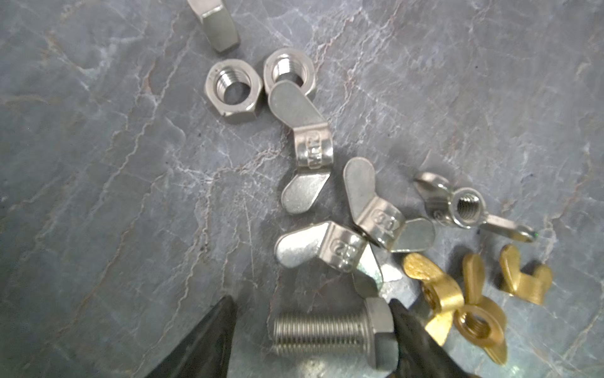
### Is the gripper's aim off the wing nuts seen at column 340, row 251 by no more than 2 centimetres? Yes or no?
No

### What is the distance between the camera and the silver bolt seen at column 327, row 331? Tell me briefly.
Somewhere near 9 centimetres.

